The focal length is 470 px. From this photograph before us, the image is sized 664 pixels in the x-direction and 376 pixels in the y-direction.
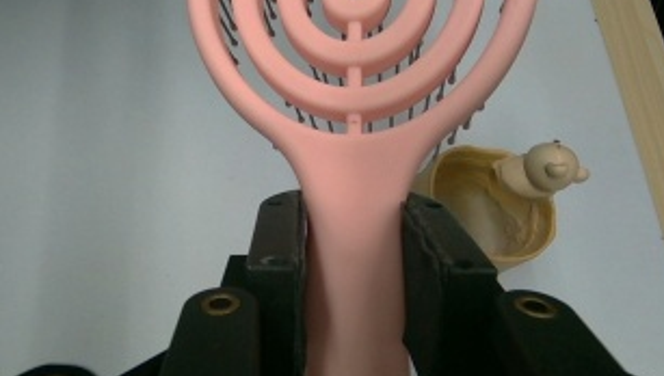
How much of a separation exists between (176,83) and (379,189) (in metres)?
0.271

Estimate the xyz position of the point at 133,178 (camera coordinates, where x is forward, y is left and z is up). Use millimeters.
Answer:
(287, 125, 6)

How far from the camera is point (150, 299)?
0.880ft

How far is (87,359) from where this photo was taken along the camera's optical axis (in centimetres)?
25.0

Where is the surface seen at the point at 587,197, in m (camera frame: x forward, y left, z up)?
(0.371, -0.194, -0.008)

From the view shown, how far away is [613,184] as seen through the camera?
381mm

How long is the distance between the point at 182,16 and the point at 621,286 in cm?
37.3

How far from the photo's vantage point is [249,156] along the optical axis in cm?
31.1

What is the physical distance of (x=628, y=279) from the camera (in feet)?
1.171

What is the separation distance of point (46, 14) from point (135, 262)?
18.2 cm

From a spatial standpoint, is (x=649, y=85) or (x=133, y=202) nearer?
(x=133, y=202)

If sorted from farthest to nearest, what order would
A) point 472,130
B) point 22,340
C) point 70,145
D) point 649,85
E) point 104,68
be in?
point 649,85
point 472,130
point 104,68
point 70,145
point 22,340

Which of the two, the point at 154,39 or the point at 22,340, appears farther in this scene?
the point at 154,39

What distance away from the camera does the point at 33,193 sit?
270 mm

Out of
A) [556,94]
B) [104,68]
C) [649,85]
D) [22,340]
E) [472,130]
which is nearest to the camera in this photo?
[22,340]

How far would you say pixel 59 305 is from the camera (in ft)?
0.836

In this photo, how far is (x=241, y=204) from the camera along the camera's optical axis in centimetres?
30.0

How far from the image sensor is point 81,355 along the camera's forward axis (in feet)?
0.820

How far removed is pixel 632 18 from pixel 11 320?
0.578m

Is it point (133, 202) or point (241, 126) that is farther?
point (241, 126)

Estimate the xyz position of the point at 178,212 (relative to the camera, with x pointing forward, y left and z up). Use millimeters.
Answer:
(288, 96, -16)

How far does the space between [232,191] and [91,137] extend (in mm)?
95

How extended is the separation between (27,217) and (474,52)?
0.343 metres
